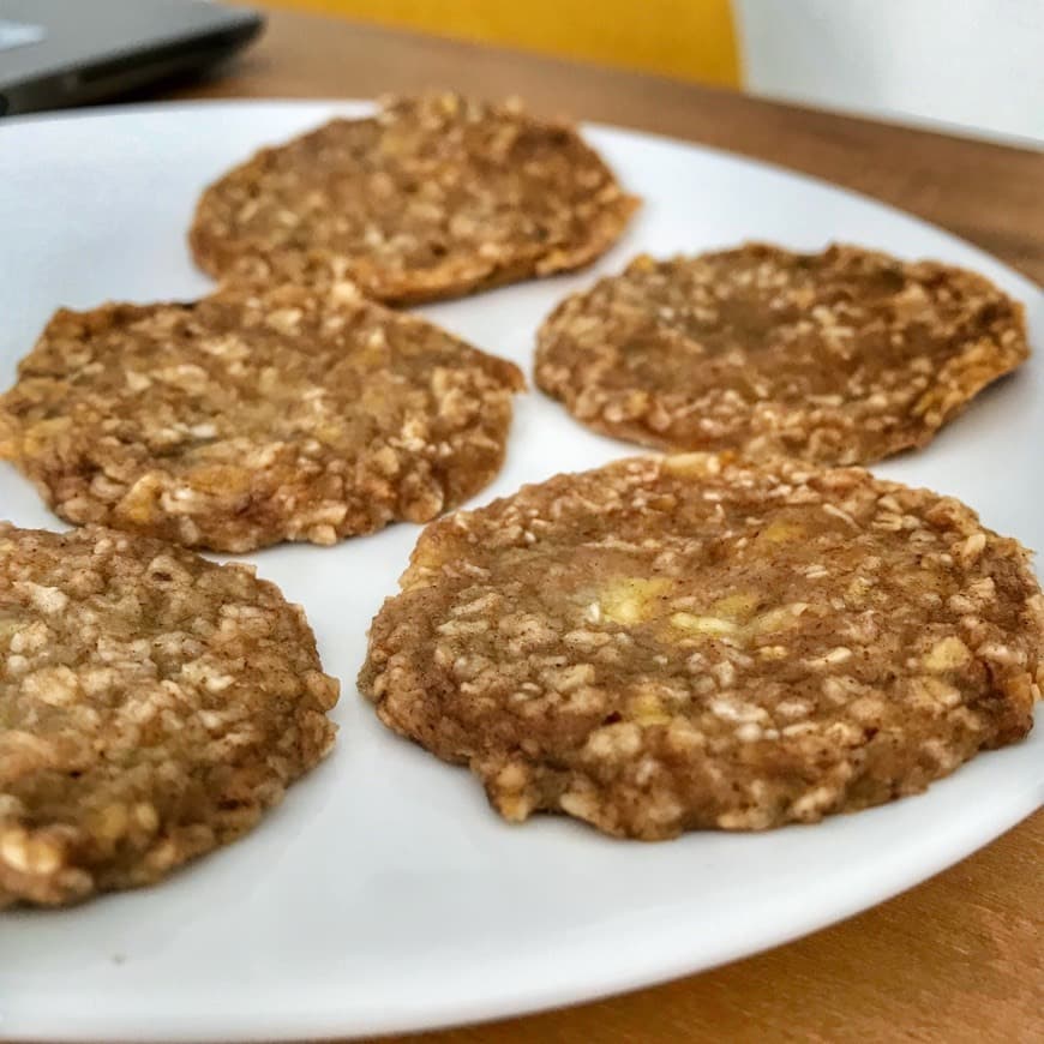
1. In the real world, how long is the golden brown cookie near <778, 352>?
7.2cm.
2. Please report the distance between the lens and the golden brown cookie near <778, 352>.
30.3cm.
